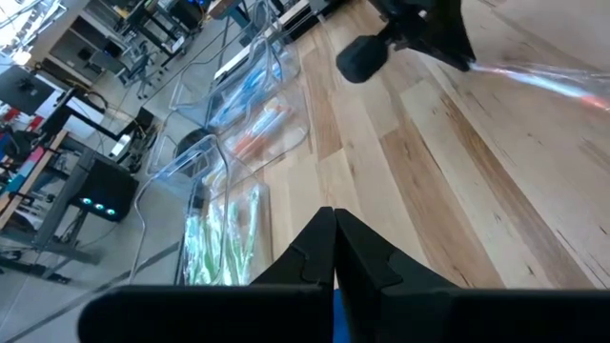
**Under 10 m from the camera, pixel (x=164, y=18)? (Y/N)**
Y.

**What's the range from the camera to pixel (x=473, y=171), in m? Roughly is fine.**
0.27 m.

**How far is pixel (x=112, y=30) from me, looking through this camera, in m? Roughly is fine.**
5.17 m.

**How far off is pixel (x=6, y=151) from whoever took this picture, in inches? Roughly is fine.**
125 in.

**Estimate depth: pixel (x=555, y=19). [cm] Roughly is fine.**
30 cm.

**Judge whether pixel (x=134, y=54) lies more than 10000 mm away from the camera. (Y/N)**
N.

